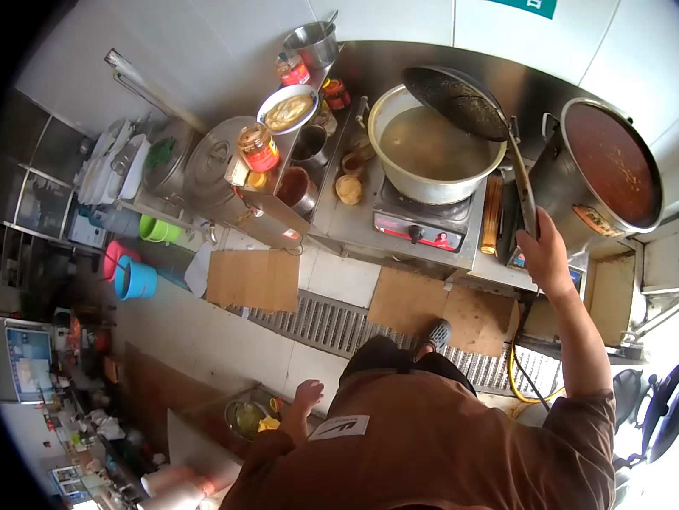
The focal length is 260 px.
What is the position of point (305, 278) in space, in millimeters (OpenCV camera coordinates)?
(-198, 132, 1503)

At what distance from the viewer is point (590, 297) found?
0.981 meters

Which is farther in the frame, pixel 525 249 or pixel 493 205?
pixel 493 205

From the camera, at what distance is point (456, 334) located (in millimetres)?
1207

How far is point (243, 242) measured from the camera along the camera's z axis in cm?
167.3

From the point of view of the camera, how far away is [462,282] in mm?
1166

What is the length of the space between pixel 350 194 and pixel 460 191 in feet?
1.184

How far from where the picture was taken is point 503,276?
78.0cm

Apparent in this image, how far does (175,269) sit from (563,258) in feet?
7.488

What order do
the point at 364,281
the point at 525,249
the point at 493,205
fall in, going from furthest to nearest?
the point at 364,281
the point at 493,205
the point at 525,249

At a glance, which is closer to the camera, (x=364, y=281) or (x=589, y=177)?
(x=589, y=177)

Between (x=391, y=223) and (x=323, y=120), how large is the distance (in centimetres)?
41.3

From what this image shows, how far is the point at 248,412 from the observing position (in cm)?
122.9

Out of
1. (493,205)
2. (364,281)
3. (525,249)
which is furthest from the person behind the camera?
(364,281)

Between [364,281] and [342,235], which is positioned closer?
[342,235]

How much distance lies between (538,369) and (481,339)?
40.3 centimetres

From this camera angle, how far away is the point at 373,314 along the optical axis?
1368 mm

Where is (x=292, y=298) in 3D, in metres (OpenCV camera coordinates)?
(-0.280, 0.254, 1.513)

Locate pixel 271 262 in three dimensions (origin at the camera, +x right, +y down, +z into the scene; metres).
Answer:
(-0.413, 0.045, 1.563)

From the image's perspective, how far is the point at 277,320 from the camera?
4.994ft

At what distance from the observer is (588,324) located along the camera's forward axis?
0.231 metres

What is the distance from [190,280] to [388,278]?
1456mm

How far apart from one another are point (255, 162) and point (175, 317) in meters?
1.895
